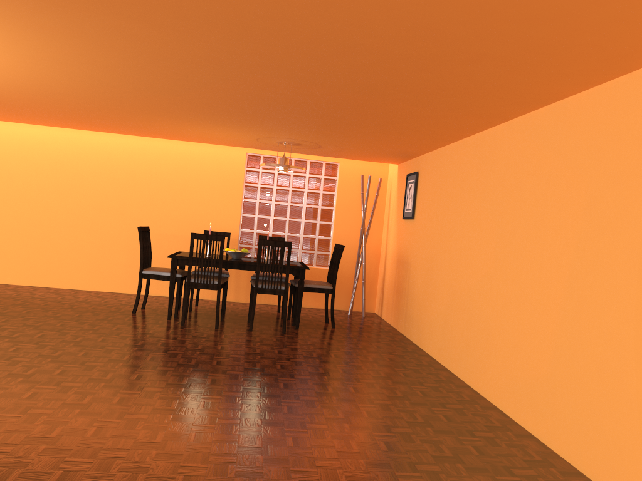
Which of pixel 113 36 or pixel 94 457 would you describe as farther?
pixel 113 36

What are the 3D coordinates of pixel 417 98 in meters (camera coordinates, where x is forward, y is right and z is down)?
(3.10, 0.54, -0.79)

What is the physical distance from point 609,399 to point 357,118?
2322 millimetres

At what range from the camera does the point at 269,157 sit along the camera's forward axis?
6.39m

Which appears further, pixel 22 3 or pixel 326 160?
pixel 326 160

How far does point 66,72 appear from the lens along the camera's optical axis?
3.26 m

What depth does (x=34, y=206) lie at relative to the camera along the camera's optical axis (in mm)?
6097

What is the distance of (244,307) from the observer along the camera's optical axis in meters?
6.07

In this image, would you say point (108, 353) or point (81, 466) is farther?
point (108, 353)

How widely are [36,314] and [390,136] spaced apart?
10.7 feet

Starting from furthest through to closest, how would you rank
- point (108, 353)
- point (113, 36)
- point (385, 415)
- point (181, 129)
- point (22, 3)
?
point (181, 129)
point (108, 353)
point (385, 415)
point (113, 36)
point (22, 3)

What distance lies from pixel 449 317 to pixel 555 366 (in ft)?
4.80

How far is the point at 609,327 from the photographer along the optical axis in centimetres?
230

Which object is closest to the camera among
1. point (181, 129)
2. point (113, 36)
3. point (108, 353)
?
point (113, 36)

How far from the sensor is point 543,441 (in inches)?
107

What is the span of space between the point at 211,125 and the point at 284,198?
74.0 inches

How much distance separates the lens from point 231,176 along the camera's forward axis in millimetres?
6330

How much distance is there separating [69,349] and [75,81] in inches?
67.7

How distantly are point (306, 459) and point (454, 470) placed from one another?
62cm

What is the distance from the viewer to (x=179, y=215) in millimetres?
6278

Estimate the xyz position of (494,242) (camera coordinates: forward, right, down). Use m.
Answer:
(3.49, 1.09, 0.01)

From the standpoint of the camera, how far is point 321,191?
648 cm

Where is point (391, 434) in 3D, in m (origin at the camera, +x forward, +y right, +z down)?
(2.64, 0.34, 0.92)
